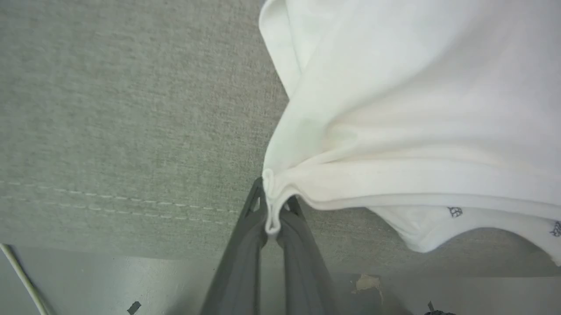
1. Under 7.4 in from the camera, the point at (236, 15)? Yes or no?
yes
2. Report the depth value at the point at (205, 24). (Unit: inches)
4.2 in
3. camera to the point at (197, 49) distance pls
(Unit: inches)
4.2 in
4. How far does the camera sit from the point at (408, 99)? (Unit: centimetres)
9.8 cm
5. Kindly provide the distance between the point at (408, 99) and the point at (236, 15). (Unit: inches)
3.7 in
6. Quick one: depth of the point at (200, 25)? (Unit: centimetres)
10.7 cm
